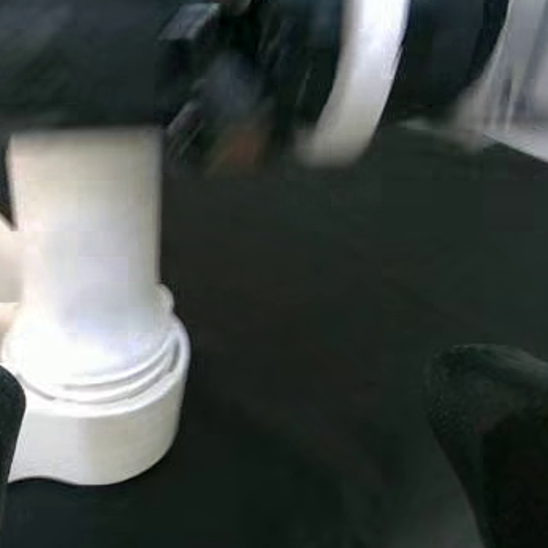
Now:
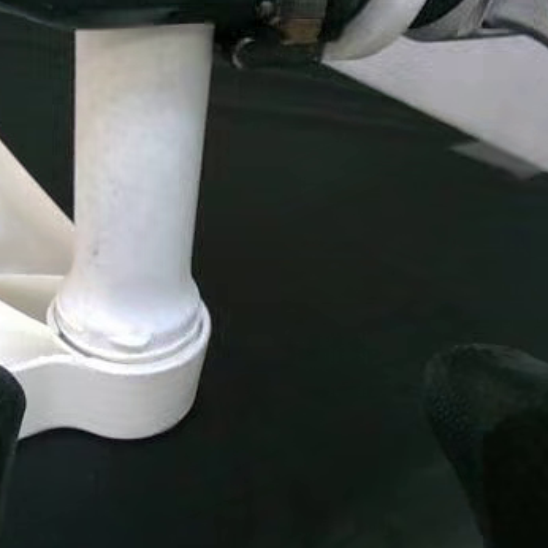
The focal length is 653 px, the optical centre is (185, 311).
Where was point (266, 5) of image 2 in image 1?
moved
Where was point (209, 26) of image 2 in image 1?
moved
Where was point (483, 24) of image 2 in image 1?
moved
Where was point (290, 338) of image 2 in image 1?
[272, 351]
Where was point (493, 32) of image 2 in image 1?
moved
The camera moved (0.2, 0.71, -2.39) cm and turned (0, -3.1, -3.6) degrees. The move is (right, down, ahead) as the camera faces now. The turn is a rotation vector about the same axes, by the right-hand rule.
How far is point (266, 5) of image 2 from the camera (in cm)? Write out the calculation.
Same point in image 1: it moved, so can't triangulate
Estimated depth ~ 15.5 cm
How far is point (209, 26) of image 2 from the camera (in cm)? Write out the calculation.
Same point in image 1: it moved, so can't triangulate
Estimated depth ~ 16.2 cm
